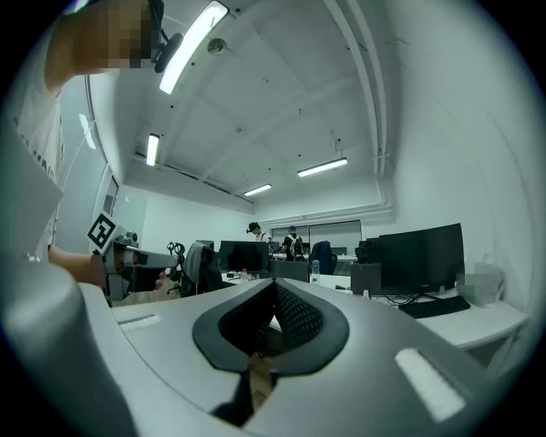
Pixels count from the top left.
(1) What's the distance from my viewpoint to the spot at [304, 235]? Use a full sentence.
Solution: The spot at [304, 235] lies at roughly 467 centimetres from the camera.
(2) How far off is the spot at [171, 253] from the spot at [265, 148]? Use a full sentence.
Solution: Taking depth into account, the spot at [265, 148] and the spot at [171, 253] are 323 centimetres apart.
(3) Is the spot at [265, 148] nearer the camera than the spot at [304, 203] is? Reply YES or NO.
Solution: YES
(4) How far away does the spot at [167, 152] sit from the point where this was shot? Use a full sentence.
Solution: In camera coordinates, the spot at [167, 152] has a depth of 288 centimetres.
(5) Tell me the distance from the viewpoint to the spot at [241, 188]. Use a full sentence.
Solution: Seen from the camera, the spot at [241, 188] lies at a depth of 513 centimetres.
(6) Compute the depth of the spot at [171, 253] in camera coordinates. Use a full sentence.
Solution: The z-distance from the camera to the spot at [171, 253] is 218 centimetres.
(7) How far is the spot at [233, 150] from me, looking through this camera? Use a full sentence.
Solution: The range from the camera to the spot at [233, 150] is 288 centimetres.
